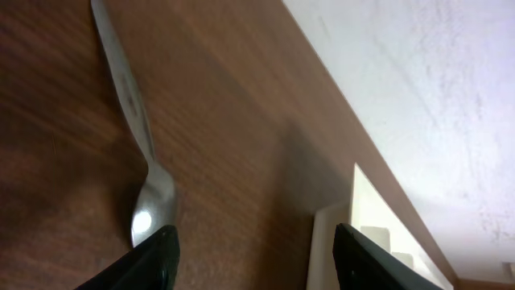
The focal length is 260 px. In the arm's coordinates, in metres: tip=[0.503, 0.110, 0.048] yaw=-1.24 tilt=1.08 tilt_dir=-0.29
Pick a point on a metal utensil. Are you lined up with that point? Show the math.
Metal utensil: at (156, 205)
Going straight down, the gripper lands at: (168, 237)
Error right in the picture ≈ -0.011 m
Error up in the picture ≈ 0.015 m
Picture right, in the arm's axes = (cos(yaw), sin(yaw)) = (cos(-1.24), sin(-1.24)) = (0.325, -0.946)
Picture up, in the arm's axes = (-sin(yaw), cos(yaw)) = (0.946, 0.325)
Move = error right × picture right + error up × picture up = -0.011 × (0.325, -0.946) + 0.015 × (0.946, 0.325) = (0.011, 0.015) m
Target = tip + move = (0.503, 0.110) + (0.011, 0.015) = (0.514, 0.125) m
Length of the move = √(0.011² + 0.015²) = 0.019 m
Lined up (within 0.02 m)? 0.019 < 0.02, so yes
